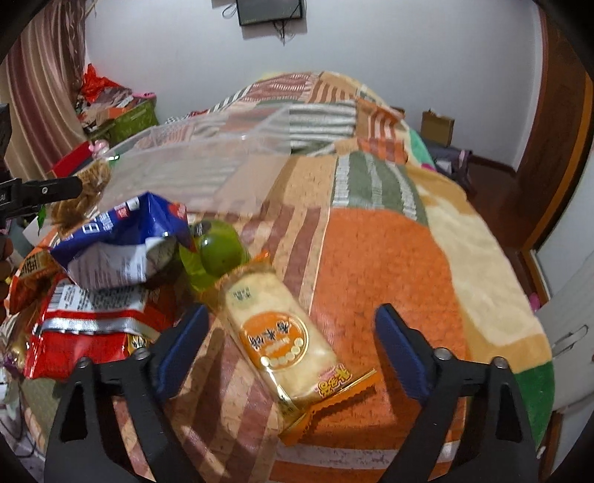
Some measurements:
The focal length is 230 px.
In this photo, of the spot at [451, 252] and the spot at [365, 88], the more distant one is the spot at [365, 88].
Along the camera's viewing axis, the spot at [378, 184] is 0.221 metres out.
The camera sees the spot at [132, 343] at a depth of 0.091 metres.
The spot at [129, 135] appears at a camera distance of 1.188 metres.
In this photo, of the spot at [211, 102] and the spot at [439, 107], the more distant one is the spot at [211, 102].
